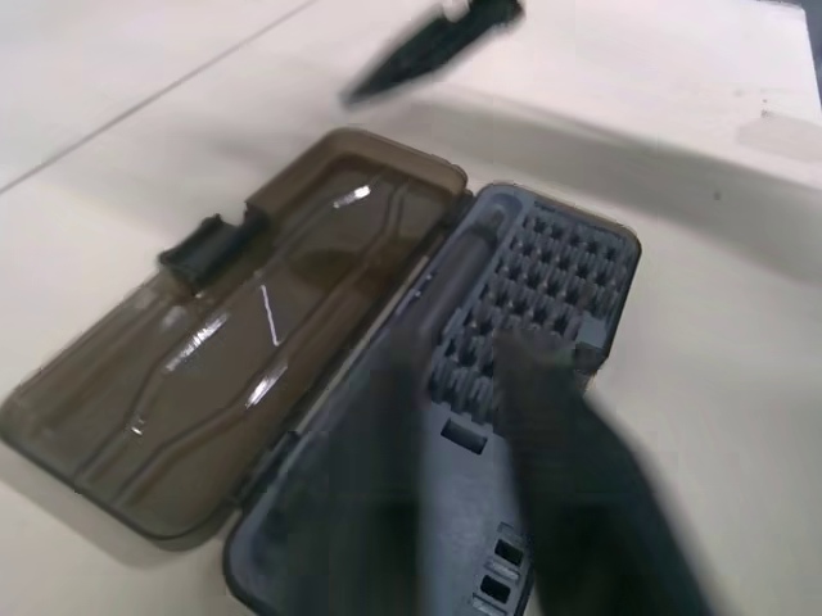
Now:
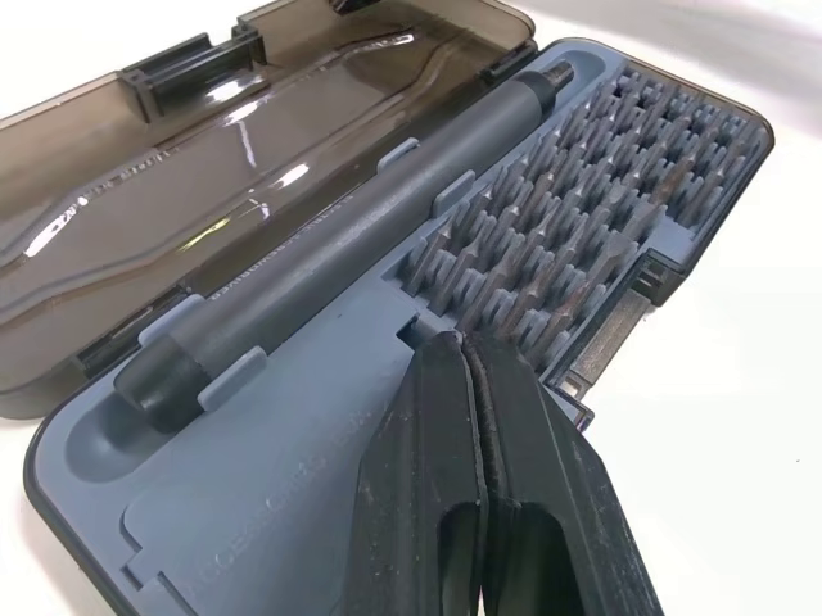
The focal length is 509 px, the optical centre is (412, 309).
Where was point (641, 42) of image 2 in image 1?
[557, 188]
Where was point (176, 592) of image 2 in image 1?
out of view
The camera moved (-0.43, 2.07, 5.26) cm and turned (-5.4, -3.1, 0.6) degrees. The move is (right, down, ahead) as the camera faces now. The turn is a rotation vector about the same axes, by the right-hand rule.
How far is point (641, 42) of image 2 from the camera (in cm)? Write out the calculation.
Match in image 1: (557, 188)
Lens distortion: small
Without the rotation = (557, 188) rotated by (5.4, 3.1, -0.6) degrees = (590, 132)
Parallax in y = 132 - 42 = 90 px
Pixels from centre = 132 - 309 = -177 px
Depth = (focal length × move down - pixels from centre × move ahead) / parallax = (509 × 2.07 - (-177) × 5.26) / 90 = (1053.63 - (-931.02)) / 90 = 1984.65 / 90 = 22.1 cm
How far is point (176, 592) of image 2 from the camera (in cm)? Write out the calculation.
Match in image 1: out of view, so can't triangulate
Depth ≈ 8.8 cm
